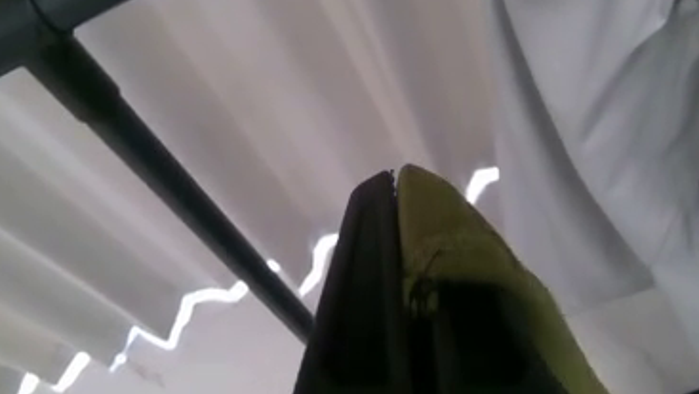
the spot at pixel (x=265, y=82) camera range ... 1.14 m.
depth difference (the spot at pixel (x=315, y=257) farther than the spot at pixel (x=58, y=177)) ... 0.34 m.
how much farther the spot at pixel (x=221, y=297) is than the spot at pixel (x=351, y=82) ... 0.35 m.
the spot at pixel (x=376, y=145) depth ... 1.34 m.
